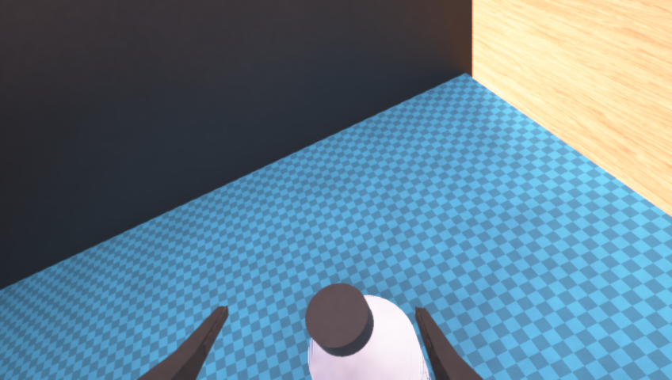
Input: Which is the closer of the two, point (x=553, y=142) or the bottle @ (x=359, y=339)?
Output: The bottle @ (x=359, y=339) is closer.
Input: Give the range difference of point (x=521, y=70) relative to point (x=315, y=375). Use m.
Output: It's 1.329 m farther away.
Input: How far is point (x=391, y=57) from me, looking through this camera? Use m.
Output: I'd estimate 0.466 m.
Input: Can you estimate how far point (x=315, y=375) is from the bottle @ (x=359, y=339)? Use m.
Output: 0.053 m or so.
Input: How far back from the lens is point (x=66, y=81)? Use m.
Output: Somewhere near 0.362 m.
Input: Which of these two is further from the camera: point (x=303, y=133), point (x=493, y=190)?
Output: Point (x=303, y=133).
